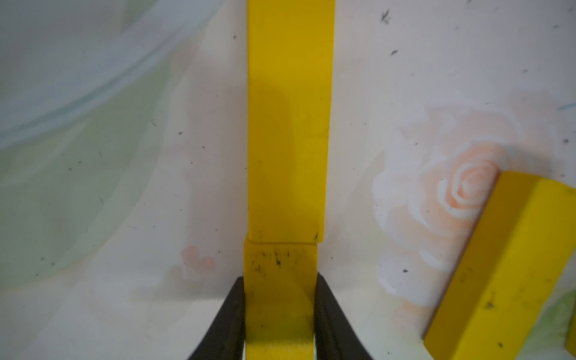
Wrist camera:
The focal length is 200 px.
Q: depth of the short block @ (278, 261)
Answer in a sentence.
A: That's 80mm.
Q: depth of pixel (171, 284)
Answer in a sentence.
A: That's 98mm.
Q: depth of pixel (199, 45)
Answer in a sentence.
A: That's 82mm.
